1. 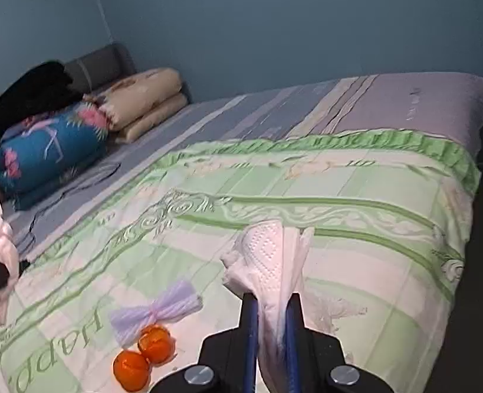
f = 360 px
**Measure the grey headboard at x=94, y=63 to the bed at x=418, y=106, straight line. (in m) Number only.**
2.223

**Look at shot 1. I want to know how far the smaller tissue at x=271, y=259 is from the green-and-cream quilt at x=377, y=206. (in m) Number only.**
0.506

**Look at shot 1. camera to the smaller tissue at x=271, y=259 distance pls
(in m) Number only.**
0.122

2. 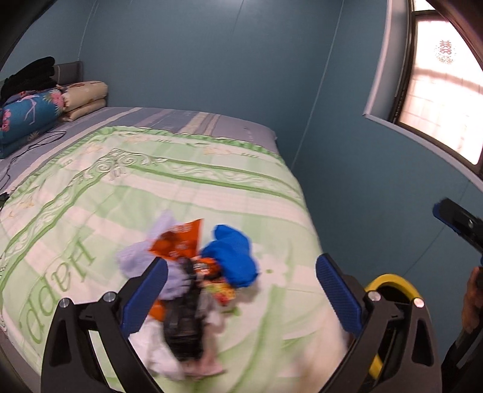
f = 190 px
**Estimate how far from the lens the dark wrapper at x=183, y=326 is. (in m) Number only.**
0.143

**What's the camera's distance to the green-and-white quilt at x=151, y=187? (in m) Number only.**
0.436

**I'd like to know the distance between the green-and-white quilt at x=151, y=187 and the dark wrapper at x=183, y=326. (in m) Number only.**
0.378

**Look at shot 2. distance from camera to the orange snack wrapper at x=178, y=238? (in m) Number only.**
0.215

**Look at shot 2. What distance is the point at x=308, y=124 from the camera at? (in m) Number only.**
1.522

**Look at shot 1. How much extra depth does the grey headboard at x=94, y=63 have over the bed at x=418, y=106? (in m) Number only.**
1.333

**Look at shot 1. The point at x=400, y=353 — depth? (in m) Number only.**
0.370

